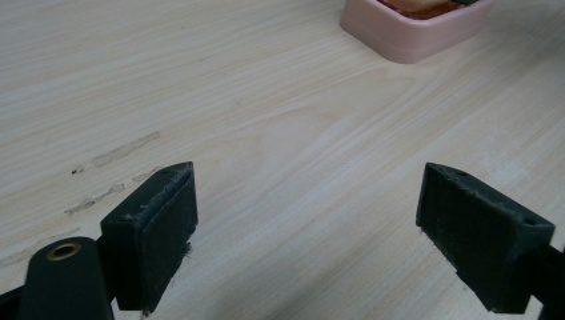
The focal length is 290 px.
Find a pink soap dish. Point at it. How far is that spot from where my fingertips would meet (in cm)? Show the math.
Where the fingertips would meet: pixel (307, 179), depth ≈ 11.4 cm
Pink soap dish: pixel (407, 39), depth ≈ 22.7 cm
Ahead = object depth − fingertip depth = 22.7 − 11.4 = 11.3 cm
Right of the fingertips ≈ 8.8 cm
Down from the fingertips ≈ -10.3 cm
Distance = √(ahead² + right² + down²) = √(11.3² + 8.8² + (-10.3)²) = 17.6 cm
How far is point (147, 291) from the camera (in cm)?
6.5
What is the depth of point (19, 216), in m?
0.144
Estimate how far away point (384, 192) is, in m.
0.167
